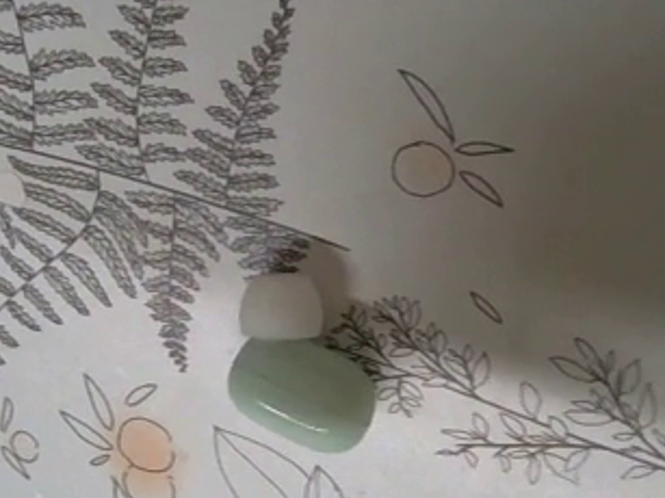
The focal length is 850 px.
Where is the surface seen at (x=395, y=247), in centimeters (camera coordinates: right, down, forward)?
(0.9, 0.0, 12.2)

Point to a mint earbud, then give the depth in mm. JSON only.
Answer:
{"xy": [297, 384], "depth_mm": 124}

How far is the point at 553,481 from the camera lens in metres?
0.126

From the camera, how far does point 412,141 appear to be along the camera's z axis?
0.385ft

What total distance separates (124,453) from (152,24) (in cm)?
7.2

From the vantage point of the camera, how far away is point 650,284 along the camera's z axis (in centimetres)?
11.5

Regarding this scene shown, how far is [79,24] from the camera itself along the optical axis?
124 mm

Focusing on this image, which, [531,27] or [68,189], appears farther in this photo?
[68,189]

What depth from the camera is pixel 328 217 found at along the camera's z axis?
0.404 feet

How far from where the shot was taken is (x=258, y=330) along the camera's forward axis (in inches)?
4.98

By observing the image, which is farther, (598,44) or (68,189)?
(68,189)

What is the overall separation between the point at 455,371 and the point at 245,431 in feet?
0.118

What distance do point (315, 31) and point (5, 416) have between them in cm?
8.8

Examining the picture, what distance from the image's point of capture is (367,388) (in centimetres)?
12.7

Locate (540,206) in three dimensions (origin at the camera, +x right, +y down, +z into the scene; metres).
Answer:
(0.028, -0.006, 0.116)

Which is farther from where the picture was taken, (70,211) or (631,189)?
(70,211)

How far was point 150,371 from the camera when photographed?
0.453 ft
